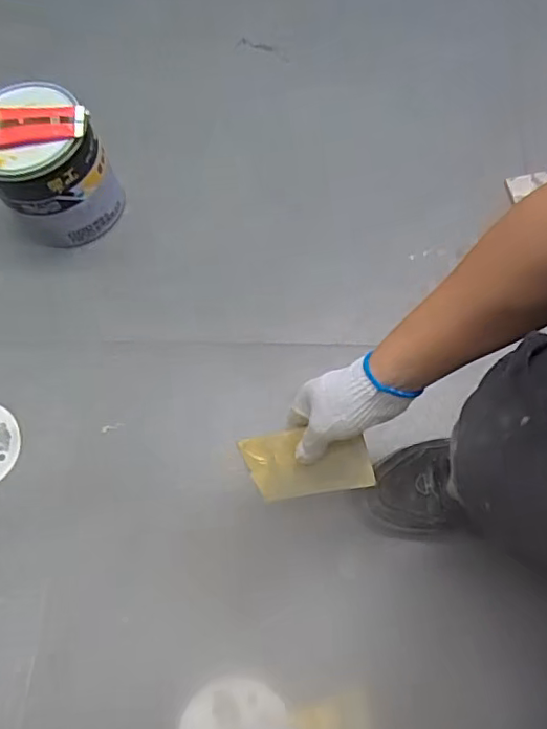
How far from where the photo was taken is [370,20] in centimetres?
126.9

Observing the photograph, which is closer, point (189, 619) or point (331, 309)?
point (189, 619)

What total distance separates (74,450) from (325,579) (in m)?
0.362

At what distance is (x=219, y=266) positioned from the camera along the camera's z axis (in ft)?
3.000

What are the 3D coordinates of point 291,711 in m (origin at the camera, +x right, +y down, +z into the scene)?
(0.022, 0.368, 0.643)

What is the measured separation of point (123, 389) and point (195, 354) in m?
0.107

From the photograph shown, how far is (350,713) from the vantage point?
62.7cm

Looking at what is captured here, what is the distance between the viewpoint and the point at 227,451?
2.578ft

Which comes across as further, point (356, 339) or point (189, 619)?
point (356, 339)

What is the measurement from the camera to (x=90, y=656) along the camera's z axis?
69.9 cm

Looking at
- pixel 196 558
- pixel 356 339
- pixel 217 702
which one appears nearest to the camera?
pixel 217 702

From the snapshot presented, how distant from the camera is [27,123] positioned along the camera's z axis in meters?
0.835

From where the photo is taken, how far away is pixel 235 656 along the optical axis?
67.9 centimetres

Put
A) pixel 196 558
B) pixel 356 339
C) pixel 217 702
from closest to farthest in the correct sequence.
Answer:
pixel 217 702
pixel 196 558
pixel 356 339

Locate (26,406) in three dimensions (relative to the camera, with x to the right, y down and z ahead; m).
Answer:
(-0.328, 0.057, 0.846)

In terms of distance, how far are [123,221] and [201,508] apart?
0.468 metres

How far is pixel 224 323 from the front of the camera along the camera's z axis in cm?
87.2

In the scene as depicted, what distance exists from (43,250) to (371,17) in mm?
843

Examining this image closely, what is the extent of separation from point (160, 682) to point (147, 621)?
0.216 ft

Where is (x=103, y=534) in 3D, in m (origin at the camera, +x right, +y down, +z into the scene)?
(-0.203, 0.206, 0.754)

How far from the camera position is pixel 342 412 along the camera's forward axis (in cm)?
55.7

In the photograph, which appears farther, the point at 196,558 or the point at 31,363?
the point at 31,363

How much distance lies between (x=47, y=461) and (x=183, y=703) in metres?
0.340
